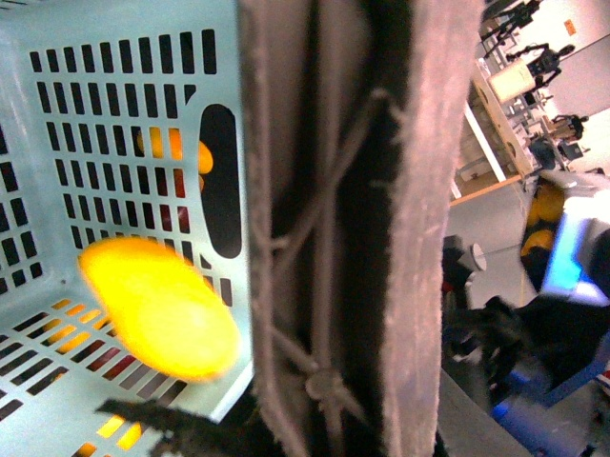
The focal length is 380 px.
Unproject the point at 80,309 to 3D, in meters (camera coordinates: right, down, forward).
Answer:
(-0.191, 0.065, 0.322)

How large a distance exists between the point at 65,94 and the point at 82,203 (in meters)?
0.085

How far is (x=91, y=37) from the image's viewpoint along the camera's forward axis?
25.4 centimetres

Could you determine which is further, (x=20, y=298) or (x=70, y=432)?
(x=20, y=298)

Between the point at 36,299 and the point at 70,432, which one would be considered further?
the point at 36,299

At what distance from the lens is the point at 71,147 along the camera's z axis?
296 millimetres

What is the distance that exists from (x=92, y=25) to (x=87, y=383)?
243mm

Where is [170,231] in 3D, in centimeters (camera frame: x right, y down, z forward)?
(-10.1, -0.2, 28.5)

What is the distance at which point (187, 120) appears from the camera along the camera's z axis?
0.248 m

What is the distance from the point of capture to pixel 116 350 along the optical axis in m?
0.283

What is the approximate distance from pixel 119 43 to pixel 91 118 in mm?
61

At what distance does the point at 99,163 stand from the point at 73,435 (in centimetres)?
18.8

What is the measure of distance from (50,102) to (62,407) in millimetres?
221

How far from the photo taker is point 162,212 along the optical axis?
11.11 inches

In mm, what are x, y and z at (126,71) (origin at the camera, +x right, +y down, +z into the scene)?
(-120, -109, 253)

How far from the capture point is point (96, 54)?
0.258m

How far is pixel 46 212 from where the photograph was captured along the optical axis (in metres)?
0.322

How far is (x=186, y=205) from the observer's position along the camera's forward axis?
0.894 ft

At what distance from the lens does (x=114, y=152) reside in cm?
28.0

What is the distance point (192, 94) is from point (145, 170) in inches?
2.82
